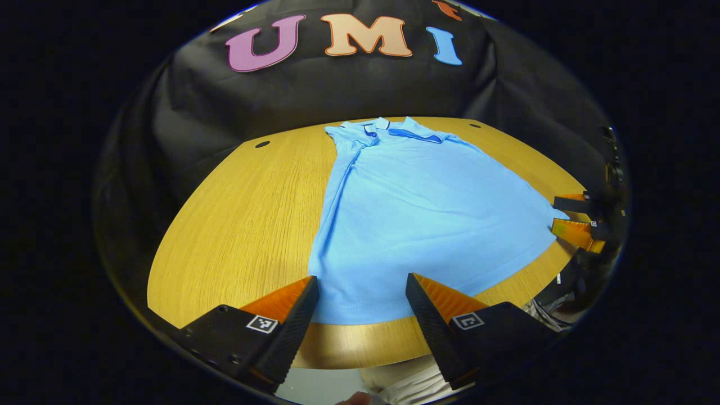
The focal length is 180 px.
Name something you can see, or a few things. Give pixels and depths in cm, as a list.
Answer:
- light blue polo shirt (415, 213): 21.4 cm
- round wooden table (248, 213): 24.3 cm

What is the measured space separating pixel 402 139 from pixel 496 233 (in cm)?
33.7

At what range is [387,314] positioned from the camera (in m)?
0.13

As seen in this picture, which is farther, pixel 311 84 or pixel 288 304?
pixel 311 84

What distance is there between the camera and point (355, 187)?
0.868ft

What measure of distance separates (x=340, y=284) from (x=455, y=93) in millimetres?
904

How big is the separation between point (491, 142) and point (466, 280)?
1.730ft

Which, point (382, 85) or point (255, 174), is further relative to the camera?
point (382, 85)

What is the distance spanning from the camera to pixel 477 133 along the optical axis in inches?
19.03

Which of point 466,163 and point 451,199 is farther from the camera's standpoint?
point 466,163

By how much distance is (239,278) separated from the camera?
0.16 m

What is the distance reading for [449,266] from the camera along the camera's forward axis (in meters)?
0.15

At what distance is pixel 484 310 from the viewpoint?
6.5cm

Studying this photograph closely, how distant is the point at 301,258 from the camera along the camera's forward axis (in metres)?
0.18

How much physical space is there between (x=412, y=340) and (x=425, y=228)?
137 millimetres

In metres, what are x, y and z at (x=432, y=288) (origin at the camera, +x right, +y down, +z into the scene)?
(0.053, 0.067, 0.111)

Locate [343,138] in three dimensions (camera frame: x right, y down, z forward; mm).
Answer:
(-40, -192, 414)

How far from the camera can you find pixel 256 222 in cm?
22.7
